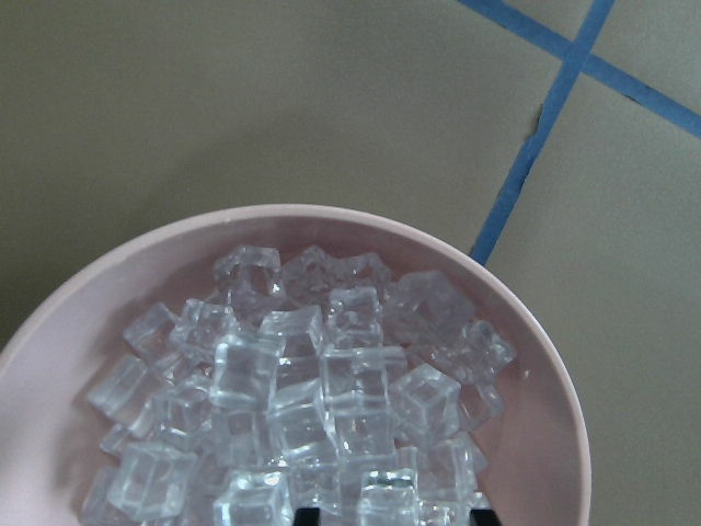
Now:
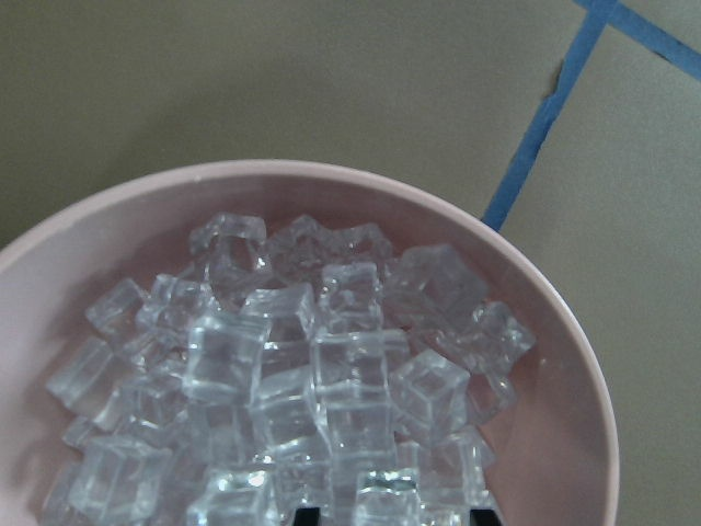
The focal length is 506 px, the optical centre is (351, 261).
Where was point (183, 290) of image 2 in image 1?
[209, 313]
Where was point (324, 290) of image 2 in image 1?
[331, 311]
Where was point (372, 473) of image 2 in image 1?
[375, 473]
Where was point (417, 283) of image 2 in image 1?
[412, 304]
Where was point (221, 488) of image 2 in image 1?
[242, 486]
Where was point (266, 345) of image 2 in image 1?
[281, 361]
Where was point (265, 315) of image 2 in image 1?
[280, 333]
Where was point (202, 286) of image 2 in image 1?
[226, 309]
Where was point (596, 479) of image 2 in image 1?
[571, 476]
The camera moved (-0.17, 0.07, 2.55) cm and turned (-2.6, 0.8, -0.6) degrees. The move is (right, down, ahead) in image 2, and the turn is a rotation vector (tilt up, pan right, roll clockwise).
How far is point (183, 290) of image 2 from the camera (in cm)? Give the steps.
In image 1: (209, 313)
Lens distortion: small
Without the rotation = (209, 313) rotated by (2.6, -0.8, 0.6) degrees = (201, 289)
Shift in x = 201 - 183 = 18 px
Pixels from centre = 201 - 351 = -150 px
Depth = (focal length × move right - pixels from centre × move ahead) / shift = (506 × (-0.17) - (-150) × 2.55) / 18 = (-86.02 - (-382.5)) / 18 = 296.48 / 18 = 16.5 cm
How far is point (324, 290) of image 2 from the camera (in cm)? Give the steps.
In image 1: (331, 311)
Lens distortion: small
Without the rotation = (331, 311) rotated by (2.6, -0.8, 0.6) degrees = (324, 288)
Shift in y = 288 - 290 = -2 px, too small to triangulate
Depth ≈ 16.9 cm
